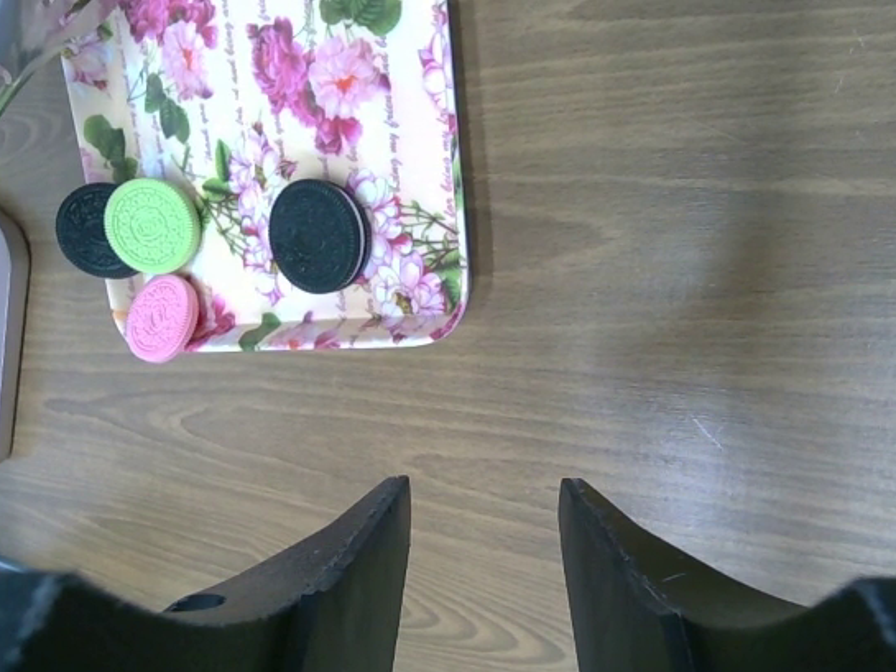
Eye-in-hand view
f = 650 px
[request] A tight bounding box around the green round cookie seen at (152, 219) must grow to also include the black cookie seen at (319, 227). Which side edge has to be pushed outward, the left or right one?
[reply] right
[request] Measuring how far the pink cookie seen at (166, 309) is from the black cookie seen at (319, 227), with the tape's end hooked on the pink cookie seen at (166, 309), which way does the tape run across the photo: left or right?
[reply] right
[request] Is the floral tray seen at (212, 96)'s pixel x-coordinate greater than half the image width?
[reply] no
